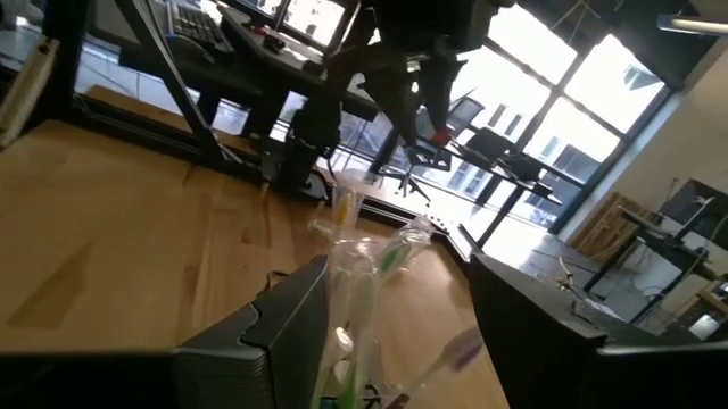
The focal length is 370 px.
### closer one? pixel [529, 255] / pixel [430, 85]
Pixel [430, 85]

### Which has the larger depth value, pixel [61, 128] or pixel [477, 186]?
Pixel [477, 186]

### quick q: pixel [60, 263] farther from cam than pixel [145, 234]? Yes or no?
No

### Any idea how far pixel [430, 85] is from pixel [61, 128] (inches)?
About 19 inches

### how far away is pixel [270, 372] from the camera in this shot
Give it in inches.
About 2 inches

